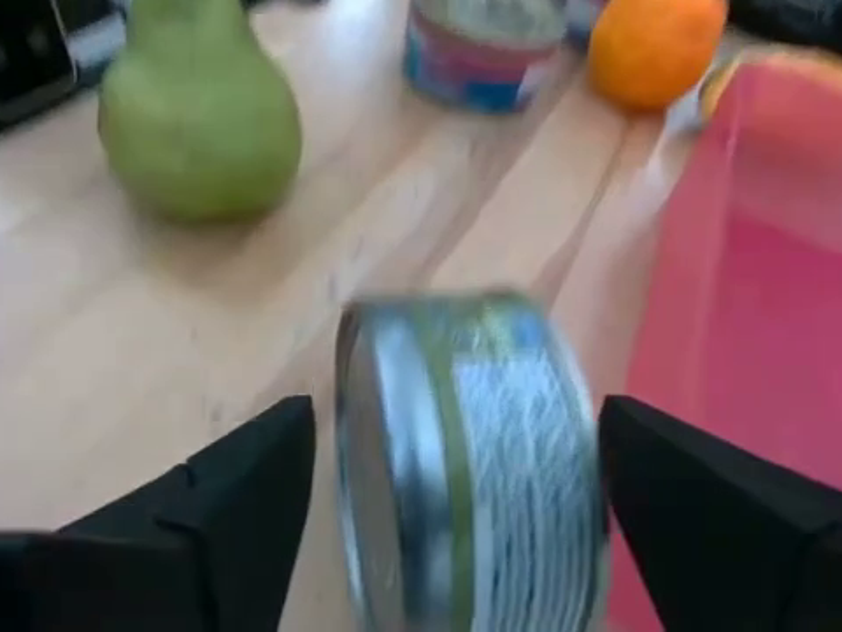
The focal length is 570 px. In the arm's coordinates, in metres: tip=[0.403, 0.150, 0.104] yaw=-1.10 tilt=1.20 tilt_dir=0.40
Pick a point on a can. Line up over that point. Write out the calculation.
Can: pixel (467, 460)
Going straight down, the gripper lands at: (454, 413)
Error right in the picture ~ -0.001 m
Error up in the picture ~ -0.015 m
Picture right, in the arm's axes = (cos(yaw), sin(yaw)) = (cos(-1.10), sin(-1.10)) = (0.454, -0.891)
Picture up, in the arm's axes = (-sin(yaw), cos(yaw)) = (0.891, 0.454)
Move = error right * picture right + error up * picture up = -0.001 * (0.454, -0.891) + (-0.015) * (0.891, 0.454) = (-0.014, -0.006) m
Goal = tip + move = (0.403, 0.150) + (-0.014, -0.006) = (0.389, 0.144) m
Distance to move = sqrt((-0.014)**2 + (-0.006)**2) = 0.015 m
Already lined up (within 0.02 m)? 0.015 < 0.02, so yes
